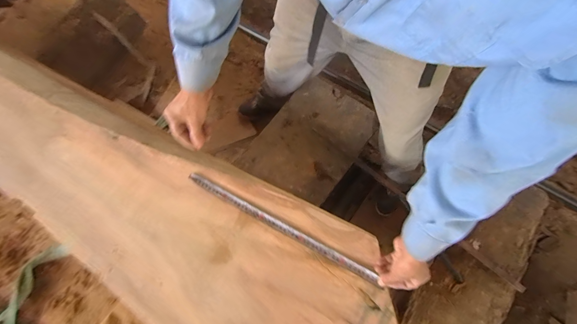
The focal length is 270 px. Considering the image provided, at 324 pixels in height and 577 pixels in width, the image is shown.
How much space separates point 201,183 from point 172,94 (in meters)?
0.840

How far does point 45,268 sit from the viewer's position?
39.70 inches

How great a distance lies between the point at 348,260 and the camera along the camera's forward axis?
0.571 metres

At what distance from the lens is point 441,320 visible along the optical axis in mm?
737

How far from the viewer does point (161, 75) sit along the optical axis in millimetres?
1310

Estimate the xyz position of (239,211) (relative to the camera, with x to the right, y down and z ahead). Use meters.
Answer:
(-0.110, 0.112, 0.609)

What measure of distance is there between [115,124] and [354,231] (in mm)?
645

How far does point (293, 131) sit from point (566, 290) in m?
1.124

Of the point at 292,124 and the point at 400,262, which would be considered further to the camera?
the point at 292,124

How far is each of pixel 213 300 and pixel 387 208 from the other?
75.8 centimetres

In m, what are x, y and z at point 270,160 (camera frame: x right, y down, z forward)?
(-0.059, -0.005, 0.901)

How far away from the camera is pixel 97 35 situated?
3.901 feet

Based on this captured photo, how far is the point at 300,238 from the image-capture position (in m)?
0.586

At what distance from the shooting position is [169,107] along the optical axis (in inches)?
19.52

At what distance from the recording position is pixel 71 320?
96.8 cm

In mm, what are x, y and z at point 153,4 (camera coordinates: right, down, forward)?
(-682, -795, 1361)

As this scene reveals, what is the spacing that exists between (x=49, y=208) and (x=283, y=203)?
1.751 ft

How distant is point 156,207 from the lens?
0.621 meters

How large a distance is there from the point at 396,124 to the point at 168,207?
1.879ft

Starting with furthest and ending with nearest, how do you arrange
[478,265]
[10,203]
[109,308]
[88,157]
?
[10,203], [109,308], [478,265], [88,157]

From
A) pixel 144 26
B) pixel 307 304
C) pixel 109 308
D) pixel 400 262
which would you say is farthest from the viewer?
pixel 144 26

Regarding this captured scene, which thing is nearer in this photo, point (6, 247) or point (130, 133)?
point (130, 133)
